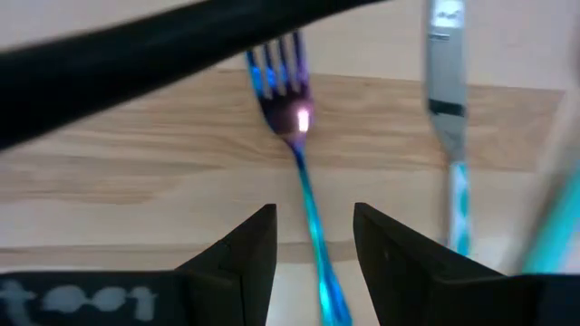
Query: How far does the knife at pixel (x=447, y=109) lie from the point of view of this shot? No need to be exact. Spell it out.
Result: sixteen centimetres
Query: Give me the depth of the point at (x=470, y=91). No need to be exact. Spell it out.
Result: sixteen centimetres
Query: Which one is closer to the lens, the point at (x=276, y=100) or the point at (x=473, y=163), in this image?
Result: the point at (x=276, y=100)
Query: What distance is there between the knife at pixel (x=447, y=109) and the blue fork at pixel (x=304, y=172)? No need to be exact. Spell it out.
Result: eight centimetres
